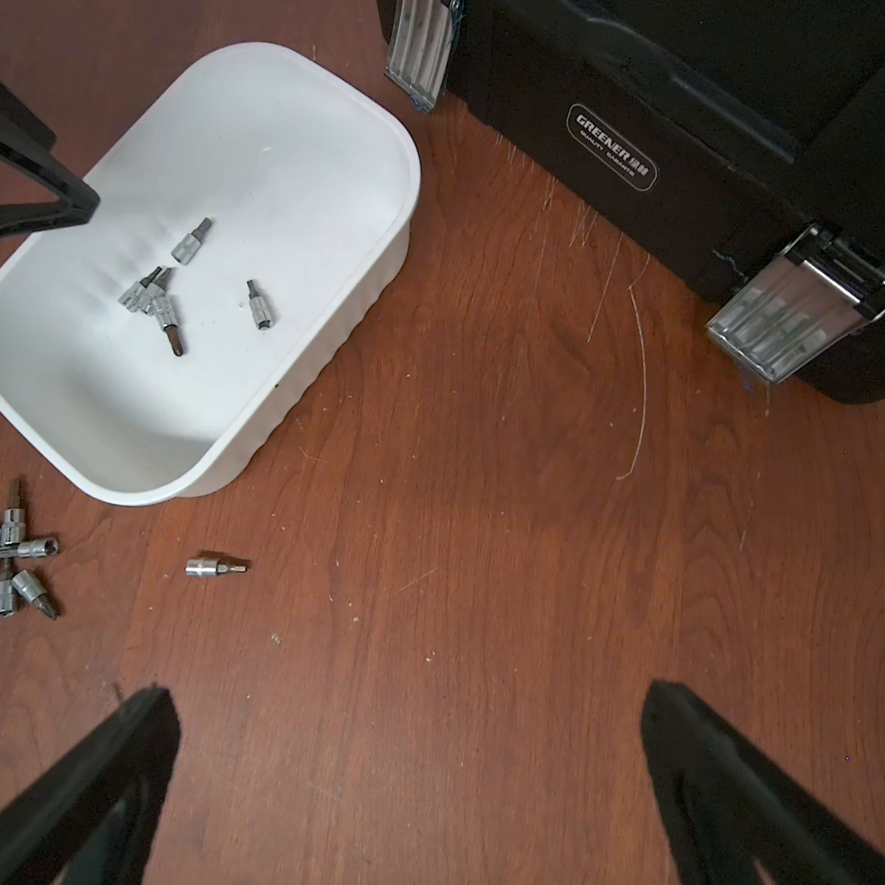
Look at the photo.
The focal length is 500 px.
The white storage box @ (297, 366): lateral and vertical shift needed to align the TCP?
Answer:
About 6.3 cm to the left and 0.3 cm up.
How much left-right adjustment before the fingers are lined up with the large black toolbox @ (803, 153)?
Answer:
15.0 cm to the right to line up with the large black toolbox @ (803, 153).
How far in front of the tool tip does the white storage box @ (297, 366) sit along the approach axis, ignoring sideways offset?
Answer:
Something like 18.1 cm.
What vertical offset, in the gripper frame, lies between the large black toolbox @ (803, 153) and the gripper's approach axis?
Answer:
Roughly 9.4 cm up.
